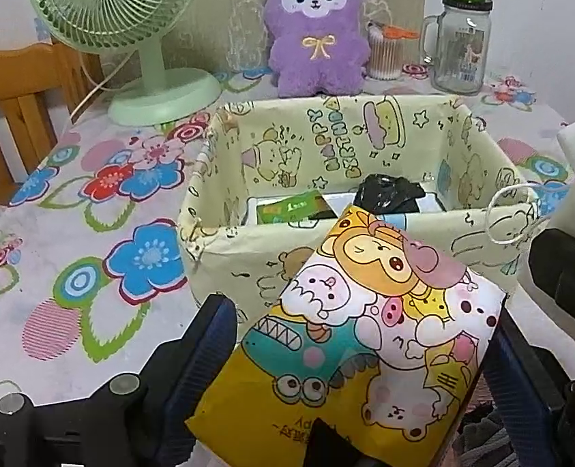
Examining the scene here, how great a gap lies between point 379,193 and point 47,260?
29.8cm

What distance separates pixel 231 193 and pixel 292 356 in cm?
23.5

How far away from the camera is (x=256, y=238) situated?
7.80 inches

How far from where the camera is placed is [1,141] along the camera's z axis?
726 millimetres

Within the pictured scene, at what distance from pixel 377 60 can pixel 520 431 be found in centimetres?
59.2

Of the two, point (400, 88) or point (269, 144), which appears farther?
point (400, 88)

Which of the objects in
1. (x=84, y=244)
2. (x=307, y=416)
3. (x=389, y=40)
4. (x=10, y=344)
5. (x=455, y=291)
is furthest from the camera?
(x=389, y=40)

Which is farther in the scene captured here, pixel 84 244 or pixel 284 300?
pixel 84 244

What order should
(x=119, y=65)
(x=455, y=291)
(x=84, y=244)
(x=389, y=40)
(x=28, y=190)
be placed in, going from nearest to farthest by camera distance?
(x=455, y=291)
(x=84, y=244)
(x=28, y=190)
(x=389, y=40)
(x=119, y=65)

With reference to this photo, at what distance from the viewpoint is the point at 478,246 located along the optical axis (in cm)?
20.7

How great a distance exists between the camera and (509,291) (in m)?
0.238

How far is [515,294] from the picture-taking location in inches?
10.63

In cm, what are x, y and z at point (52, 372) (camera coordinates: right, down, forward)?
(-16.9, 10.1, 25.3)

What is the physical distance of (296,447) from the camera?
0.232ft

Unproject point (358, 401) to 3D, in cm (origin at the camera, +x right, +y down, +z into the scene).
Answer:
(1.3, 3.4, 8.0)

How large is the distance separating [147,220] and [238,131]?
0.124 metres

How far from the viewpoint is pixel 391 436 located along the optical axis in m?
0.075

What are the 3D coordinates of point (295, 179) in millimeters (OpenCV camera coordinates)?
(7, -45, 348)

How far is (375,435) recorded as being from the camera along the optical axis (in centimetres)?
7.6

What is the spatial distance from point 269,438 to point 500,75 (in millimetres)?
705

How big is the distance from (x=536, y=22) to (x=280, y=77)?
479 millimetres

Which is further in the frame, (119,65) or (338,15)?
(119,65)

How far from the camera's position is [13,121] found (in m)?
0.678
